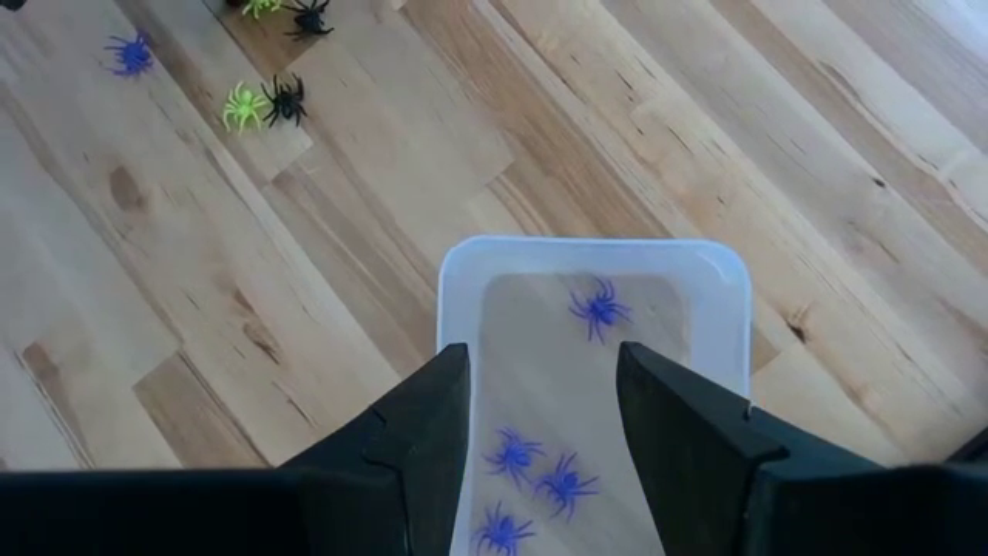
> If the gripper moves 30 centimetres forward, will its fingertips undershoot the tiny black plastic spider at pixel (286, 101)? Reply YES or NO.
NO
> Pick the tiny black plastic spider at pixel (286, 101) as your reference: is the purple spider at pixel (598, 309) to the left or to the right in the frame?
right
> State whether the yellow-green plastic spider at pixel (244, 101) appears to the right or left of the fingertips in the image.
left
